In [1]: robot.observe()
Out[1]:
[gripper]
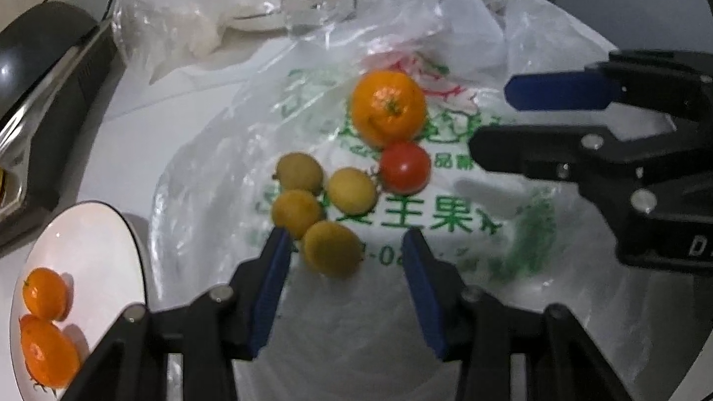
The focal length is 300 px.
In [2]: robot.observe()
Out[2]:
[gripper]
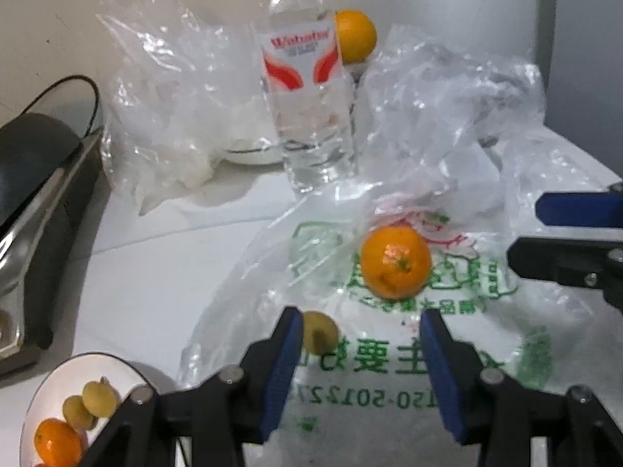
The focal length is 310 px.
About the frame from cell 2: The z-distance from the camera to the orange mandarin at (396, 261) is 17.7 centimeters.
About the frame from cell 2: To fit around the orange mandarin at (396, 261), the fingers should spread 4.3 centimeters.
